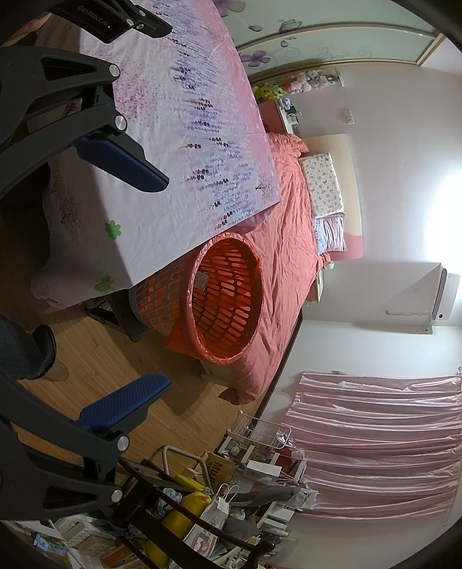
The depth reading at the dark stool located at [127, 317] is 1.5 feet.
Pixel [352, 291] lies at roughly 8.7 feet from the camera.
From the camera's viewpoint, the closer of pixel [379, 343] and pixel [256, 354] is pixel [256, 354].
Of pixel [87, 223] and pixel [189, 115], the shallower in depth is pixel [87, 223].
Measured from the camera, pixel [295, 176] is 5.6 feet away.
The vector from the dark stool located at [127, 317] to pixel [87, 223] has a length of 1.0 feet.
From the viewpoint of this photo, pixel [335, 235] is 7.3 feet away.
